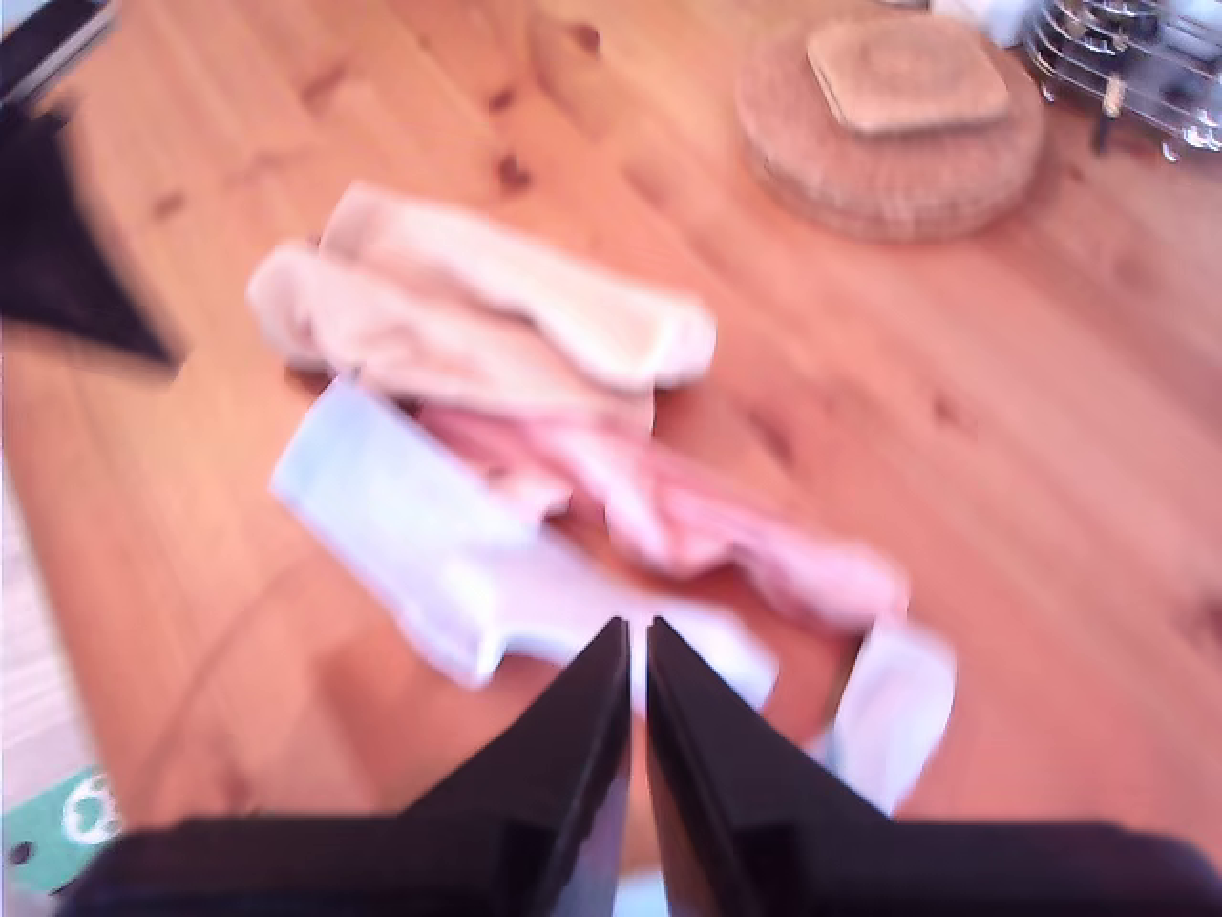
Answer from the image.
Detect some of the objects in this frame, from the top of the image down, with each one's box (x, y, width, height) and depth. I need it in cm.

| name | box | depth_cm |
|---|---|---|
| metal wire basket | [1025, 0, 197, 162] | 52.7 |
| square cork coaster | [806, 15, 204, 121] | 50.4 |
| round cork trivet | [737, 29, 307, 212] | 48.5 |
| beige sock | [321, 183, 395, 209] | 40.9 |
| green patterned object | [2, 768, 118, 126] | 32.8 |

